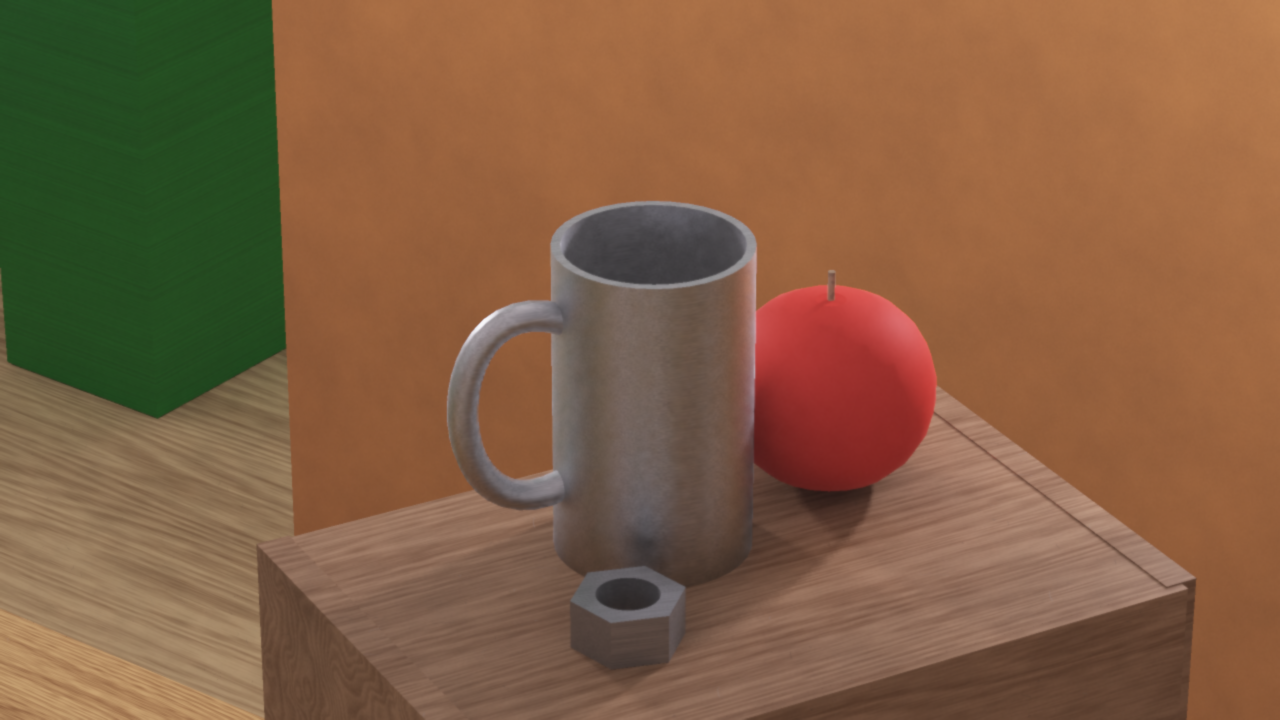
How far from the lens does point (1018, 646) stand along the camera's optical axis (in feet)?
4.356

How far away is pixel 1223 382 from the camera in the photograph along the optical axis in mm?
2053

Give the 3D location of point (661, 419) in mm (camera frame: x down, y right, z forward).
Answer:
(19, 7, 1326)

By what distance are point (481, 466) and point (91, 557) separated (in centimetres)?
229.5

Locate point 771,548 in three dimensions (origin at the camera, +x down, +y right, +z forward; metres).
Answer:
(0.061, 0.043, 1.378)

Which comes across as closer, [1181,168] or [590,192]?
[1181,168]

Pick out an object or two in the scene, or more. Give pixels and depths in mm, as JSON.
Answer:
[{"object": "nut", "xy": [627, 617], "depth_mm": 1304}]

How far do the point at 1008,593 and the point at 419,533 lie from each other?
0.637 ft

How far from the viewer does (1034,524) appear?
1.392 m

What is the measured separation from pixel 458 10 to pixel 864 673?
1.018 metres

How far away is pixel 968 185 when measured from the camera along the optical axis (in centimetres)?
210.4

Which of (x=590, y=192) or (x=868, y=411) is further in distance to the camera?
(x=590, y=192)

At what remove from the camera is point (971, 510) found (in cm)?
140.0

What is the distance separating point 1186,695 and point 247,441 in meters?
2.461

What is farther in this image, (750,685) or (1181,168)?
(1181,168)

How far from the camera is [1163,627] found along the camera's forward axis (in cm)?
135.6

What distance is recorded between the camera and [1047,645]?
133.4 centimetres

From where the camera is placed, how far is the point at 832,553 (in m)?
1.375
